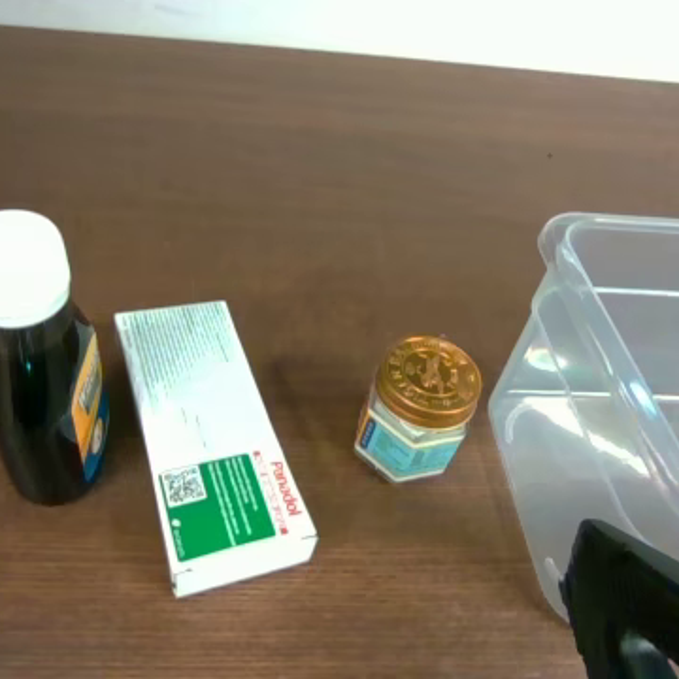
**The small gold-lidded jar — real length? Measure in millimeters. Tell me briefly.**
Around 62 mm long.

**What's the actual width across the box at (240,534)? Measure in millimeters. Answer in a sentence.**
I'd estimate 47 mm.

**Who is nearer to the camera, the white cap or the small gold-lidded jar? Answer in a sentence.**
The white cap is closer to the camera.

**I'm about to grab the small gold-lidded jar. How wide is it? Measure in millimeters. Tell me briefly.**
About 38 mm across.

